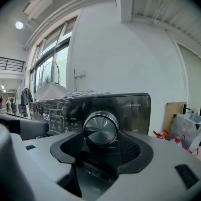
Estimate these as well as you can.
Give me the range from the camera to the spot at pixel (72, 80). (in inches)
36.6 inches
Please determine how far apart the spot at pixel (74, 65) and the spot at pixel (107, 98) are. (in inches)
43.3 inches
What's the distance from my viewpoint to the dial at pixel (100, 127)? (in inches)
3.9 inches
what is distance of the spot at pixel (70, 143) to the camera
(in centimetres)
5.5 centimetres
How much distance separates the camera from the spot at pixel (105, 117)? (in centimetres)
9.2 centimetres
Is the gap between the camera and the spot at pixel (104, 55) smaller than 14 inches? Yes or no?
no
